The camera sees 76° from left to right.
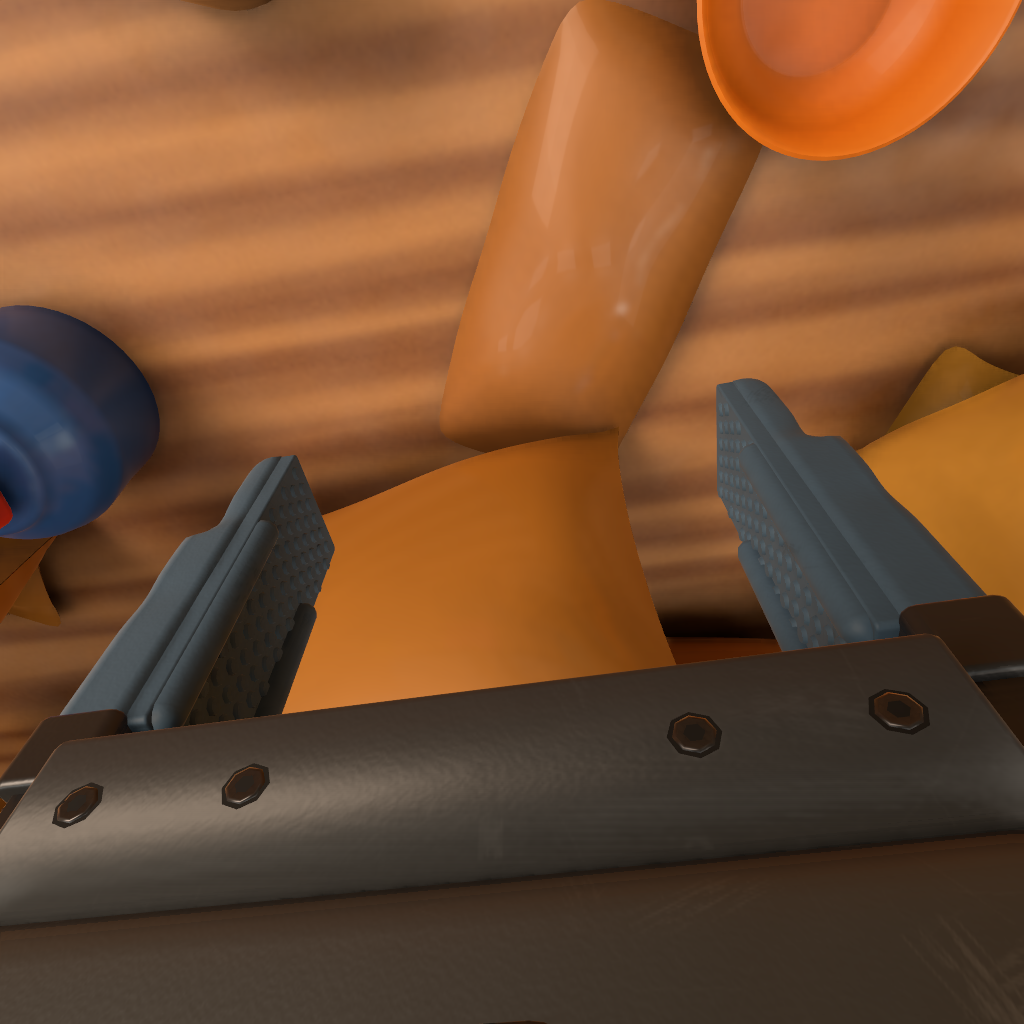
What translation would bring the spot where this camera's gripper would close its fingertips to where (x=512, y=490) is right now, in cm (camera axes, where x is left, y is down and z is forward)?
(-0.1, 0.0, 14.1)

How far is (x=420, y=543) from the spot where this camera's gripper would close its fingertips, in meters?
0.130

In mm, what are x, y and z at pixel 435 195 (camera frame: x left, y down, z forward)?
(37, -154, 319)

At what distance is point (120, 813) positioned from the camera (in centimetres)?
6.4

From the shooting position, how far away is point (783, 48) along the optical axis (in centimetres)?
28.1

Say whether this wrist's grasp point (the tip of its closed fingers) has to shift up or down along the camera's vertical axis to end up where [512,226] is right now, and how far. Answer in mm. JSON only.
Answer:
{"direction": "up", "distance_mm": 129}

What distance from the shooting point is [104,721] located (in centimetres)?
8.7

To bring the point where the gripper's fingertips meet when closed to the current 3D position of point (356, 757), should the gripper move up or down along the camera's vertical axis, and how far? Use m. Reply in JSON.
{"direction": "down", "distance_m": 0.033}

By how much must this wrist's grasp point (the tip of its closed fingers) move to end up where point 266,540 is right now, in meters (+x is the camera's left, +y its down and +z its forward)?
(0.046, 0.015, -0.029)

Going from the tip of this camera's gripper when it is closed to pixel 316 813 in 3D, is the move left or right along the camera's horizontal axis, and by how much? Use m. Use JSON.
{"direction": "left", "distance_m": 0.018}

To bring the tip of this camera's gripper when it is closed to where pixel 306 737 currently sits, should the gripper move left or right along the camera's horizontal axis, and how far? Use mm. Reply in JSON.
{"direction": "left", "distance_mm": 21}

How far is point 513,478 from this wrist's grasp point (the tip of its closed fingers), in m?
0.151

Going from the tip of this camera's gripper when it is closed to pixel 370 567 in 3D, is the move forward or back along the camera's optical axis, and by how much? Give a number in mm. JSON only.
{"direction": "forward", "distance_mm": 119}

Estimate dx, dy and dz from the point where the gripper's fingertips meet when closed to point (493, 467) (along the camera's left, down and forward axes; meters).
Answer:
(0.009, -0.012, 0.167)

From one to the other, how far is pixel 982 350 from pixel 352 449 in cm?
36.4

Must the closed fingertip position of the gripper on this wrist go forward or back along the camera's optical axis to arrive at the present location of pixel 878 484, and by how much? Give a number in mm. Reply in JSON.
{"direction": "back", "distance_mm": 52}

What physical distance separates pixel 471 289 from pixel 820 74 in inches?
7.18

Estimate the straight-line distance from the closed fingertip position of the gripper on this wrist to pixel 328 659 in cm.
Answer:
13.1

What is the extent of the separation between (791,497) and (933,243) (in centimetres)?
31.5

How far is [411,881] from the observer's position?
0.053 meters
